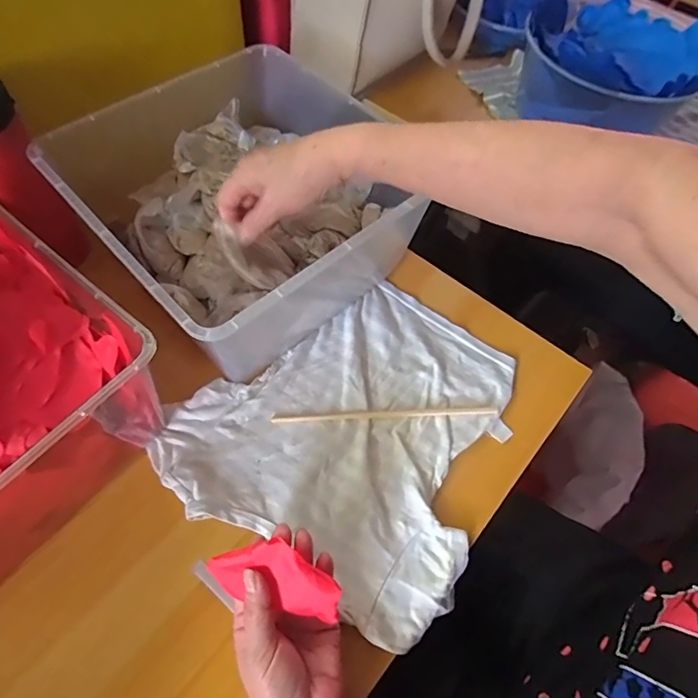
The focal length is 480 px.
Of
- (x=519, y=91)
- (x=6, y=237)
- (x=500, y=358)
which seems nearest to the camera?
(x=6, y=237)

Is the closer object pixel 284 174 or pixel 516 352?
pixel 284 174

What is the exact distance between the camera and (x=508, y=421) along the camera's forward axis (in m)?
0.50

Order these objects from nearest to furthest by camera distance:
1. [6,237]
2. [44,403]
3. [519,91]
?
[44,403], [6,237], [519,91]

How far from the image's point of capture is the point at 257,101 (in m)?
0.59

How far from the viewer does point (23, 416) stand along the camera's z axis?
36.6cm

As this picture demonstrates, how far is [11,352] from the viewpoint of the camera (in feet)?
1.24

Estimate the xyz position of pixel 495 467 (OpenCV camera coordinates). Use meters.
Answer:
(0.143, 0.116, 0.470)

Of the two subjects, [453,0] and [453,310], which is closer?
[453,310]

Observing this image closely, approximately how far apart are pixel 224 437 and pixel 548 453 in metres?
0.67

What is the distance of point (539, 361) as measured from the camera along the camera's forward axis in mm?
537

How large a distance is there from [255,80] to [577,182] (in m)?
0.42

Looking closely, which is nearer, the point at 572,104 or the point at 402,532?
the point at 402,532

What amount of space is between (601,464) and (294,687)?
68.1 cm

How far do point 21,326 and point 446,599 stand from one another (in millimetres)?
428

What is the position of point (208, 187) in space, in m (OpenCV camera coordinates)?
(-0.150, -0.172, 0.514)

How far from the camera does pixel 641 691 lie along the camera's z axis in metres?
0.22

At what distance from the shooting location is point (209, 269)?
49.4 cm

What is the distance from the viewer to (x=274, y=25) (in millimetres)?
690

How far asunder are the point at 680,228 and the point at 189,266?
427mm

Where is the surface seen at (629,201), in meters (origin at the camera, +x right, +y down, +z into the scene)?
(0.179, -0.094, 0.315)

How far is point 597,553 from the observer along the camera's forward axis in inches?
17.86

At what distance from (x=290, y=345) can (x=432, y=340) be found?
15.9 cm
